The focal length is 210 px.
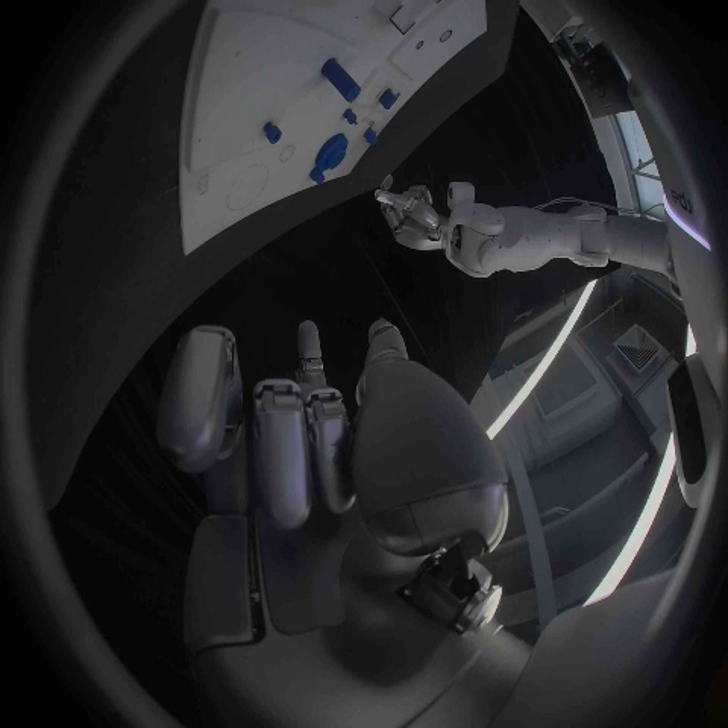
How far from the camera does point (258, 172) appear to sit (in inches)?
6.89

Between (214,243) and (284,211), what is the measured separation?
141 mm

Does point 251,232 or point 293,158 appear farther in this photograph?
point 251,232

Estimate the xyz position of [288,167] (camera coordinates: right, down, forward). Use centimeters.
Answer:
(-8.8, -20.0, 20.9)

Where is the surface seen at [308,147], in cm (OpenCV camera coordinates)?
(-6.2, -21.9, 20.2)

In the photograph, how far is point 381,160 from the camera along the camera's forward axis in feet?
1.425

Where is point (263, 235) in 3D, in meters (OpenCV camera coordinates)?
(-0.167, -0.180, 0.315)

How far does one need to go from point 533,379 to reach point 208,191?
2.148m

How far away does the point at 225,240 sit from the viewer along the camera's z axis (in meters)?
0.230

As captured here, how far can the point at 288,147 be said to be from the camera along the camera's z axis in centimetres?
17.7

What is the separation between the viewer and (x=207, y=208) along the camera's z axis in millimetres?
155

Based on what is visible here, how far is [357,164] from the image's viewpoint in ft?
1.189

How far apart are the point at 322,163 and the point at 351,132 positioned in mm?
62

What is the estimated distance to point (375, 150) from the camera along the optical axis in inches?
14.20

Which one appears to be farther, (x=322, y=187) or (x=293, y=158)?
(x=322, y=187)

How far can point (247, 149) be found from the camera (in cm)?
12.8

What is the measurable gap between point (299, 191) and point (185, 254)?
203mm

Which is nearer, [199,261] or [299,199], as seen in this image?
[199,261]

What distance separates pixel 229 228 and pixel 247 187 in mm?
60

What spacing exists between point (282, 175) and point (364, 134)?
0.528ft

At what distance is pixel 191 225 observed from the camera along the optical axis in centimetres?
15.2
